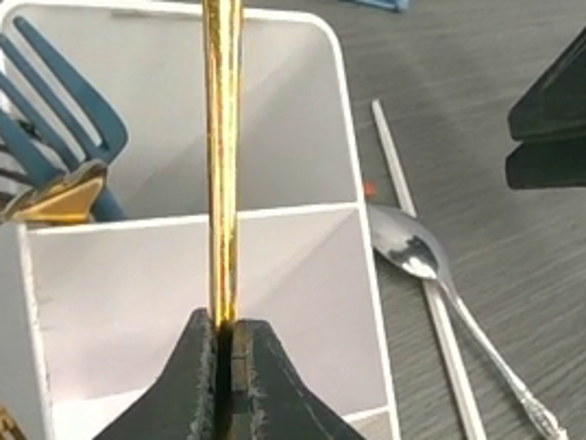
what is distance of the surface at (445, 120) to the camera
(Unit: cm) 47.9
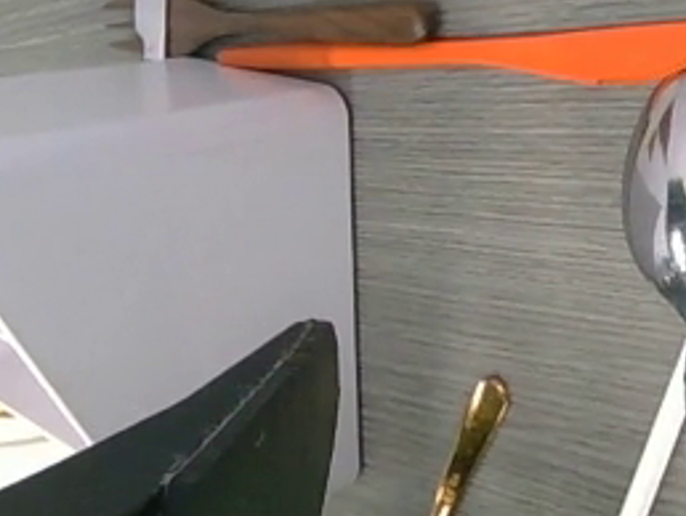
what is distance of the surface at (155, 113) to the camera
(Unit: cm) 29.0
